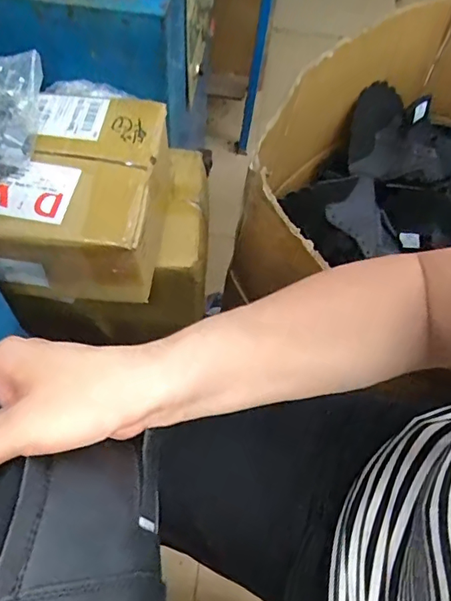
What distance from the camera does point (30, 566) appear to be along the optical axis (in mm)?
208

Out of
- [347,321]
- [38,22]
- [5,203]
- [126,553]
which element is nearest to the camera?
[126,553]

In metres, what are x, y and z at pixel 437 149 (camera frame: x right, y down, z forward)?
(0.374, -0.267, 0.869)

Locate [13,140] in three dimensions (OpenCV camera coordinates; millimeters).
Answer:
(-227, -172, 521)

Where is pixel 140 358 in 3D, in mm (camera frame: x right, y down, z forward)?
(-43, 30, 252)

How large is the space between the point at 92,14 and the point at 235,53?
0.85m

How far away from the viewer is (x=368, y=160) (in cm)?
93.1

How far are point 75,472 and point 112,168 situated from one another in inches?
15.39

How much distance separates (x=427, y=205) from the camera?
942 mm

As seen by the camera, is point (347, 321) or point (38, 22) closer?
point (347, 321)

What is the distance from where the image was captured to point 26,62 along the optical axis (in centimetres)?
53.0

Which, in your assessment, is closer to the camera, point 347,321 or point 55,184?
point 347,321

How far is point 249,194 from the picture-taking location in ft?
2.16

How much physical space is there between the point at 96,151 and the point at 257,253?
10.24 inches

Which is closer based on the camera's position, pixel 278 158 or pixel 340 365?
pixel 340 365

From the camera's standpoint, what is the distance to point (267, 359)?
0.926 feet

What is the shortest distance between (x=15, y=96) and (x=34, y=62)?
42 mm

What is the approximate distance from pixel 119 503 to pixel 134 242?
12.26 inches

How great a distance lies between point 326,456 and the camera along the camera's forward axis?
18.50 inches

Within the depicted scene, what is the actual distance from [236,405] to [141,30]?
0.52 metres

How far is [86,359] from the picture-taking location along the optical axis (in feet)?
0.80

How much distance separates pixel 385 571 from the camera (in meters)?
0.37

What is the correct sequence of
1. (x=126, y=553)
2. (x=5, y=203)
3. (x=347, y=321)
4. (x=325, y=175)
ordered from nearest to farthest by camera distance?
(x=126, y=553) → (x=347, y=321) → (x=5, y=203) → (x=325, y=175)
